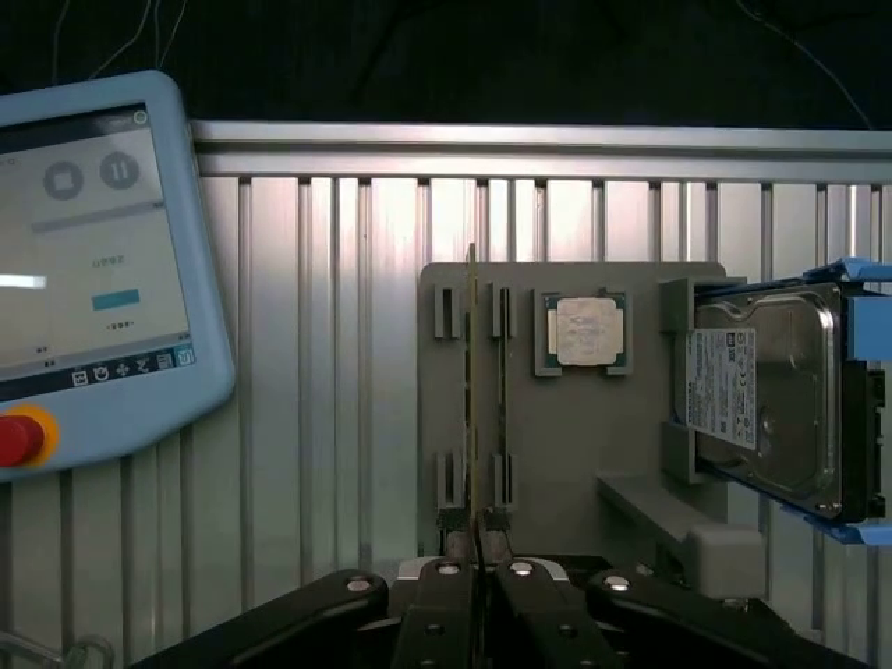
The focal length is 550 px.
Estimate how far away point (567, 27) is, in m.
1.184
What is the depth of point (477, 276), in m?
0.365
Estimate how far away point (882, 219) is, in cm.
38.4
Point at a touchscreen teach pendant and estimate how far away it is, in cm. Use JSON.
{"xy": [84, 250], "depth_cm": 33.2}
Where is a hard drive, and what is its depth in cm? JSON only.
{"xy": [767, 389], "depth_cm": 26.4}
